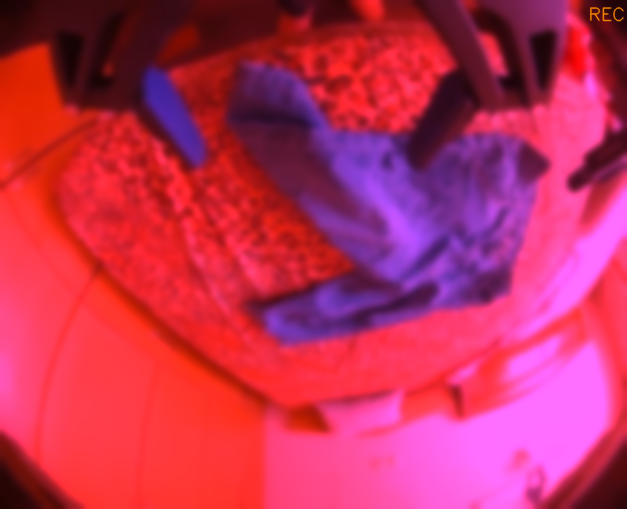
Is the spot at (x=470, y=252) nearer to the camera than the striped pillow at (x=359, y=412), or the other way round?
spot at (x=470, y=252)
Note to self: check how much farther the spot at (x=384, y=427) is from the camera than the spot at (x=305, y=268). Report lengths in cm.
93.2
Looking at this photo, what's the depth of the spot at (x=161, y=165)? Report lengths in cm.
25.7
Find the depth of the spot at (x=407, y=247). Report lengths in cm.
31.7
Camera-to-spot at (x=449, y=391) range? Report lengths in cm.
134.4
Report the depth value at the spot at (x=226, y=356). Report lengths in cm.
67.6
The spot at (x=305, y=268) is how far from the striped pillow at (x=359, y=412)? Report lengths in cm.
124.3
